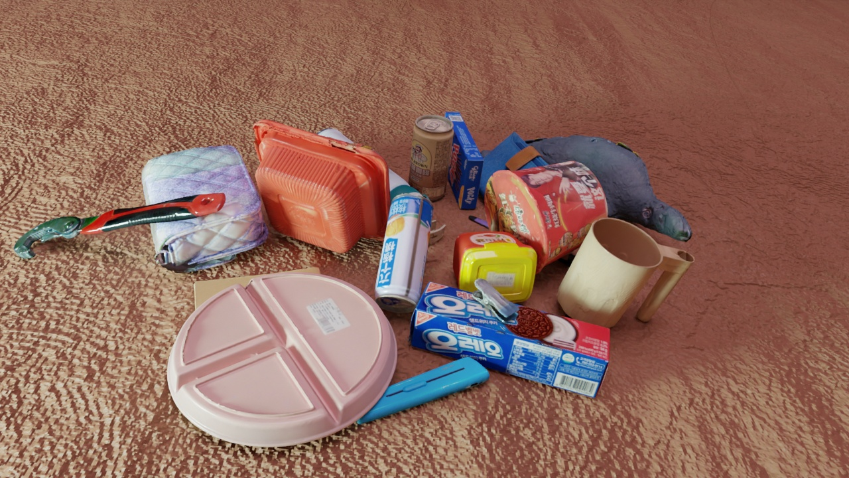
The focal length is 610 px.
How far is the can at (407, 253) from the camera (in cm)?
71.8
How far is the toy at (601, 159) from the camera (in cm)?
92.0
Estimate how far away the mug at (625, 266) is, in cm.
70.3
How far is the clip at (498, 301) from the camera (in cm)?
64.4
